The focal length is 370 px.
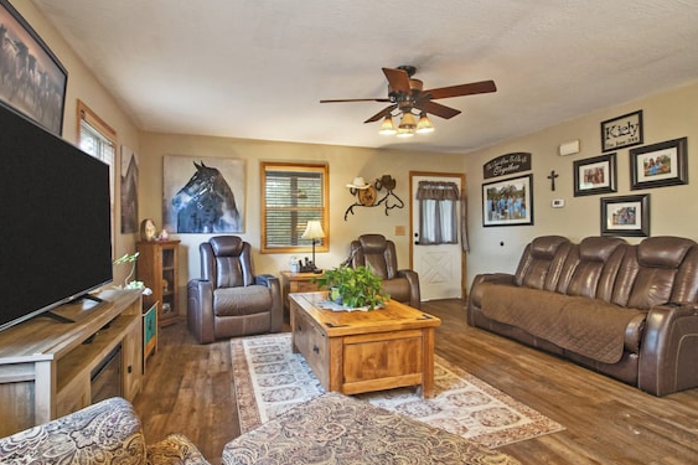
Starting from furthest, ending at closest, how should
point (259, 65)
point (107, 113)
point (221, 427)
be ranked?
point (107, 113) > point (259, 65) > point (221, 427)

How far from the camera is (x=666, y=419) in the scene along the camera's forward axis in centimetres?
224

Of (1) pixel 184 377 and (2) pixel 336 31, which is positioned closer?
(2) pixel 336 31

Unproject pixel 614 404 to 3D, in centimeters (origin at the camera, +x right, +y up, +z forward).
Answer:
(174, -113, 244)

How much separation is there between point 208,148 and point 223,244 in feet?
4.60

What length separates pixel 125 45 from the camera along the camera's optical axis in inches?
97.6

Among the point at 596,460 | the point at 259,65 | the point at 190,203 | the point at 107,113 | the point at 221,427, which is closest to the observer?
the point at 596,460

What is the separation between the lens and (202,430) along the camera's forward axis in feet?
7.00

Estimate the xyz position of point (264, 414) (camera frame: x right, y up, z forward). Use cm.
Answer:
(-52, -113, 232)

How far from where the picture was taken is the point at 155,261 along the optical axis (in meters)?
4.07

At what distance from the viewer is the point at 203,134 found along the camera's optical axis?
4.88 metres

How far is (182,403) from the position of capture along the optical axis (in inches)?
97.2

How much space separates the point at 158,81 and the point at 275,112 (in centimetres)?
115

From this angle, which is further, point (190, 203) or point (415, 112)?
point (190, 203)

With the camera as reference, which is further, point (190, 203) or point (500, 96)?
point (190, 203)

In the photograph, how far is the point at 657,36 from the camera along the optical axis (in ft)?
7.88

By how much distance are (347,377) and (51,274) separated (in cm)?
169

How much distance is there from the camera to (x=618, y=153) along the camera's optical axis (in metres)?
3.78

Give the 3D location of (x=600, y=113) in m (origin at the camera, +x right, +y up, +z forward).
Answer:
(2.67, 1.27, 3.95)

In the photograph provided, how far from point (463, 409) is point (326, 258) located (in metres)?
3.34

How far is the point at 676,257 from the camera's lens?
2976 millimetres

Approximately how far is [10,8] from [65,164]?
2.38 ft

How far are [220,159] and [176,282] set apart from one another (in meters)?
1.68
